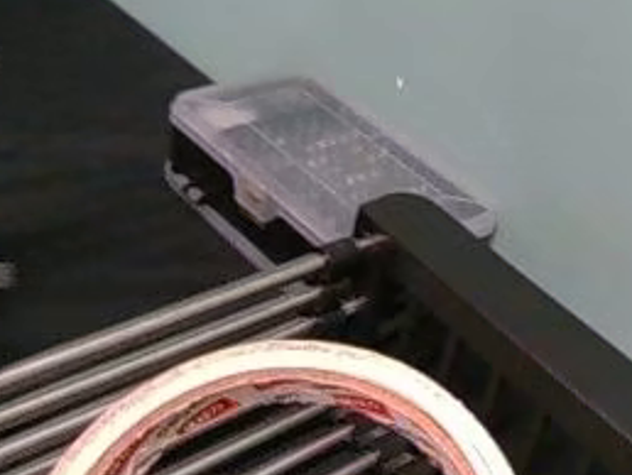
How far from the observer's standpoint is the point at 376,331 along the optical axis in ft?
1.335

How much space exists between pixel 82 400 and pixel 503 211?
8.83 inches

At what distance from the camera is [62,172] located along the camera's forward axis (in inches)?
21.15

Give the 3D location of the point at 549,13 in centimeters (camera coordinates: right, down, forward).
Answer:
(10.3, -9.9, 41.4)

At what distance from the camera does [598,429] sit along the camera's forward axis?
30.7 centimetres

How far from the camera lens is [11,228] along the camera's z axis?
0.493 metres

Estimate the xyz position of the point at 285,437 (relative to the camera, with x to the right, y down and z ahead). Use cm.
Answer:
(-1.1, 7.8, 38.7)

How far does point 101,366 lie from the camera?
337mm

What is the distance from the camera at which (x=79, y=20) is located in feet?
2.260

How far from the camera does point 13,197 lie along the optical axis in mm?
514

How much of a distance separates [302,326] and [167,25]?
1.170 ft

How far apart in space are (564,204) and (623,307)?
55 millimetres

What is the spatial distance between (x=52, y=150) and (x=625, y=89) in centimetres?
31.6

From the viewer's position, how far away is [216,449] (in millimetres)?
374

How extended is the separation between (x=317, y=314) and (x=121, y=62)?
0.321 metres

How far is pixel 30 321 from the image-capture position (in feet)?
1.447

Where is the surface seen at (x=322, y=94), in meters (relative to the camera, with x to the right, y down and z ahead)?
(0.005, -0.079, 0.541)
